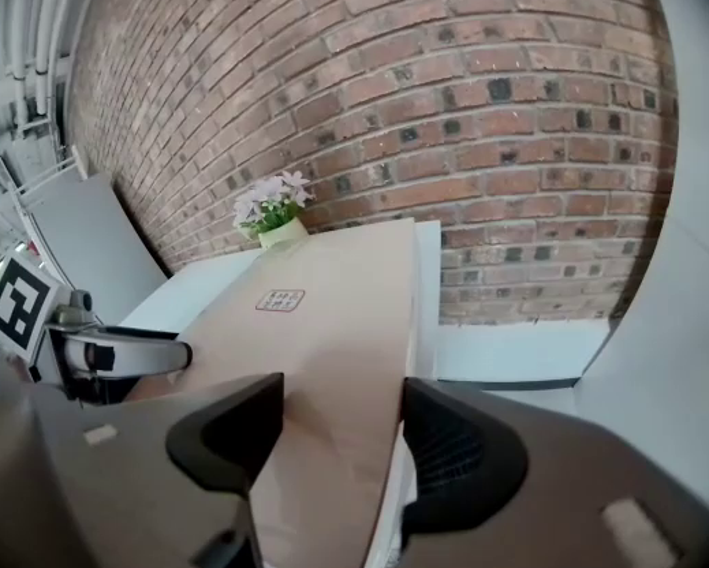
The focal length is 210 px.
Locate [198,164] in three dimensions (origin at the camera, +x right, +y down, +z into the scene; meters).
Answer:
(-0.509, -0.394, 0.513)

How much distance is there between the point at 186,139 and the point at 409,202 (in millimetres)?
723

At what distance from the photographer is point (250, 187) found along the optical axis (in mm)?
526

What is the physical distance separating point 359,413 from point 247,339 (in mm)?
87

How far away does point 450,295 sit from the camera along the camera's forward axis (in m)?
0.562

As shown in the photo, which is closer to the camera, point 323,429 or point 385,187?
point 323,429

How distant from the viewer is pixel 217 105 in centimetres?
37.4

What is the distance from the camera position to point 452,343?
652mm

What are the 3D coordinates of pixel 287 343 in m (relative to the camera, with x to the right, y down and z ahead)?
(-0.041, 0.037, 0.121)

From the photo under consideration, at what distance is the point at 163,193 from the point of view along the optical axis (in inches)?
25.67

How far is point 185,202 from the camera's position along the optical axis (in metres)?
0.646

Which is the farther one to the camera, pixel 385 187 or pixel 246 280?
pixel 385 187

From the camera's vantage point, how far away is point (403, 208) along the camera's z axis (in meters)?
0.446

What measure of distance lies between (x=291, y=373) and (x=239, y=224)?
1.392 feet

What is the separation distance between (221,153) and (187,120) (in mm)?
183

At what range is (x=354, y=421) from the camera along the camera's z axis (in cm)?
8.8

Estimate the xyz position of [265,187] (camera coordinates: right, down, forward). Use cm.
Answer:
(-18.9, -20.6, 39.2)

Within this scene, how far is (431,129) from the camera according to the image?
1.060ft

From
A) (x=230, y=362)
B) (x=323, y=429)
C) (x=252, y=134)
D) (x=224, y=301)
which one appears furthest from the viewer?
(x=252, y=134)

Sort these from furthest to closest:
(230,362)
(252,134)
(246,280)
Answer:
(252,134) → (246,280) → (230,362)

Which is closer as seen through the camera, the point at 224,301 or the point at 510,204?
the point at 224,301

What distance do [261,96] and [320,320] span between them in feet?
1.781

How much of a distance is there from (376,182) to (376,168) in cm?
3.0
